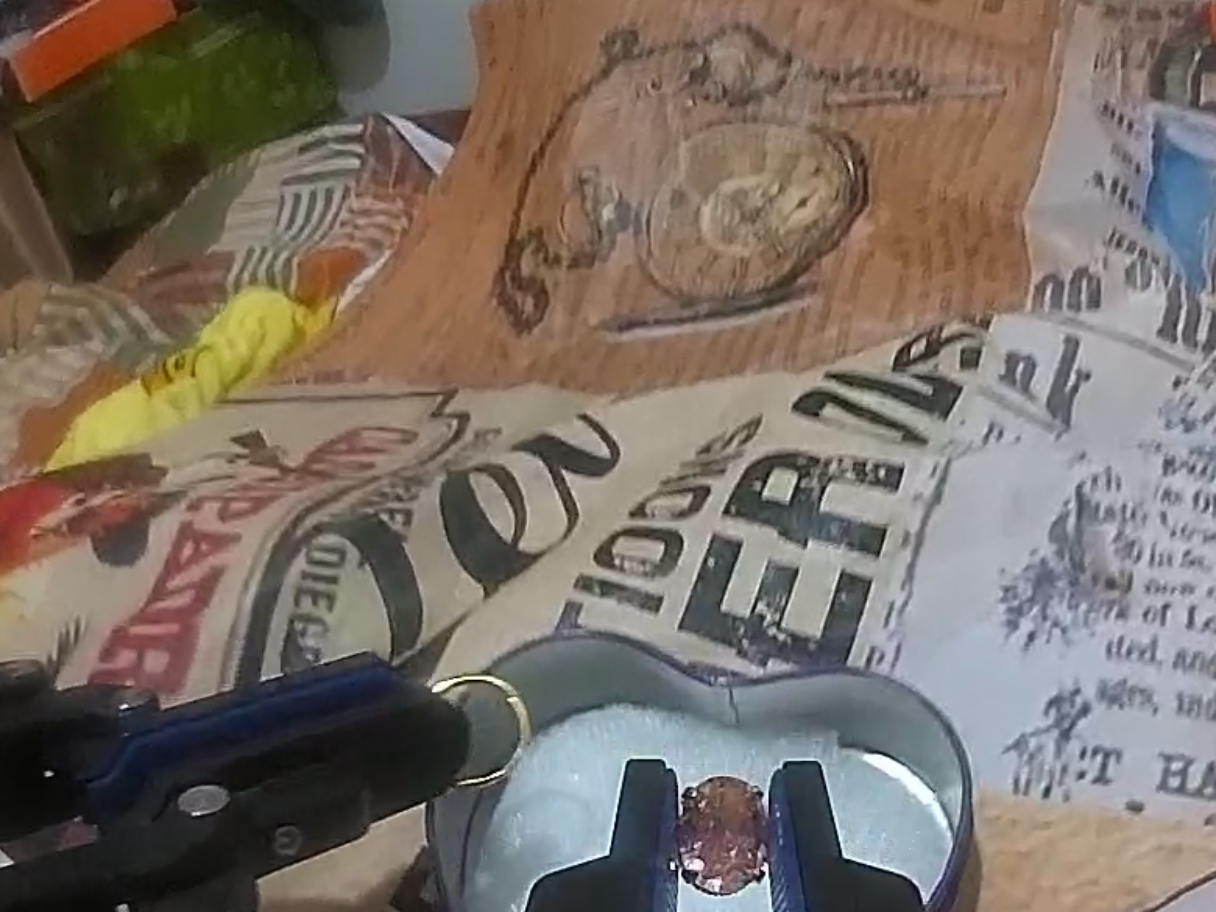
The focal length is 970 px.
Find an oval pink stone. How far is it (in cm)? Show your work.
Pixel: (722, 837)
Edge pixels: (721, 775), (721, 895)
Size in the image = 895 - 775 = 120 px
Actual size ≈ 1.6 cm
Depth = focal length · actual size / size in the image = 970 · 1.6 / 120 = 12.9 cm
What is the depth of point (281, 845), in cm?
11.6
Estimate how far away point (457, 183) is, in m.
0.586
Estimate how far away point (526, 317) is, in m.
0.496
